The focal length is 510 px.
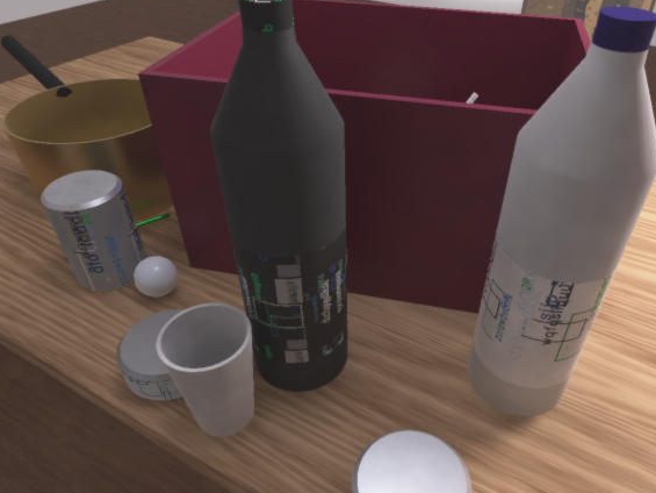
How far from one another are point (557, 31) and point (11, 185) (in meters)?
0.75

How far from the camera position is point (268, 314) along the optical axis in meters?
0.40

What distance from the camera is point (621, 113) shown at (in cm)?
27.4

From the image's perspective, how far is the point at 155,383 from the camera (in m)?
0.43

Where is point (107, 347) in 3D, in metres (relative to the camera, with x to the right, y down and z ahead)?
(-0.211, 0.097, 0.509)

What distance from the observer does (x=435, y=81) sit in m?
0.68

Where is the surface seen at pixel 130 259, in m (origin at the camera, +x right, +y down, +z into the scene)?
(-0.209, 0.015, 0.563)

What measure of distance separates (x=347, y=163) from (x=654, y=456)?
0.35 m

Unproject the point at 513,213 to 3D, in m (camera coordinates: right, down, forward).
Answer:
(0.124, -0.022, 0.333)

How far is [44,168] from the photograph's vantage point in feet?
2.04

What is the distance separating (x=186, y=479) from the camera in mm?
1292

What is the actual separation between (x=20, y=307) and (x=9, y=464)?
1054 mm

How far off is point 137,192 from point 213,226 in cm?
16.0

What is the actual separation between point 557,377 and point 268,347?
9.33 inches

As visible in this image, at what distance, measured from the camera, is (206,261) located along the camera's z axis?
0.59 meters

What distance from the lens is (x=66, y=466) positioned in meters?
1.34

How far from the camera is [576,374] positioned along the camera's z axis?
1.490ft

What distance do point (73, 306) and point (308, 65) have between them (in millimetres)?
386
